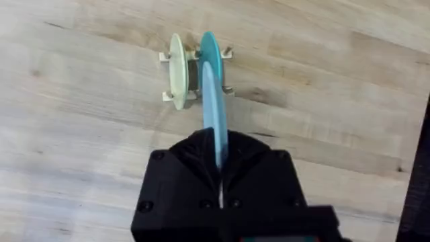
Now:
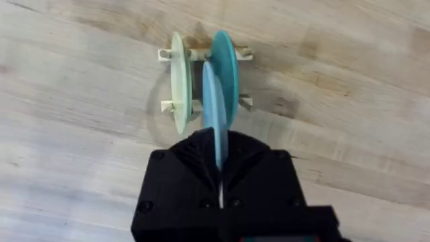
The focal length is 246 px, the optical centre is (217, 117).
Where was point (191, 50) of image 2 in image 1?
[186, 52]
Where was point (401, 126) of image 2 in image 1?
[354, 107]
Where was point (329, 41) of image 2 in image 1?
[289, 43]
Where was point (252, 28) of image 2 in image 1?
[230, 36]
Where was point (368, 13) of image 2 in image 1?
[315, 22]
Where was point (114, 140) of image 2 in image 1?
[124, 128]
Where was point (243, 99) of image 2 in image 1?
[227, 89]
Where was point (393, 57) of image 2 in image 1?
[339, 53]
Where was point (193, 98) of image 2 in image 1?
[188, 89]
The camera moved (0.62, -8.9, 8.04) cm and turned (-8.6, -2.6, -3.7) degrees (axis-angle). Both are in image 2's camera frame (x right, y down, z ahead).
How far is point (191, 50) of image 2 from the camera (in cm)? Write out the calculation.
Match in image 1: (186, 52)
Lens distortion: small
Without the rotation = (186, 52) rotated by (8.6, 2.6, 3.7) degrees = (202, 9)
Shift in y = 9 − 50 = -41 px
Pixels from centre = 9 − 117 = -108 px
Depth = (focal length × move down − pixels from centre × move ahead) / shift = (246 × (-8.9) − (-108) × 8.04) / (-41) = (-2189.4 − (-868.32)) / (-41) = -1321.08 / (-41) = 32.2 cm
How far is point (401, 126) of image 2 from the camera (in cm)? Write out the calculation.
Match in image 1: (354, 107)
Lens distortion: small
Without the rotation = (354, 107) rotated by (8.6, 2.6, 3.7) degrees = (373, 78)
Shift in y = 78 − 126 = -48 px
Pixels from centre = 78 − 117 = -39 px
Depth = (focal length × move down − pixels from centre × move ahead) / shift = (246 × (-8.9) − (-39) × 8.04) / (-48) = (-2189.4 − (-313.56)) / (-48) = -1875.84 / (-48) = 39.1 cm
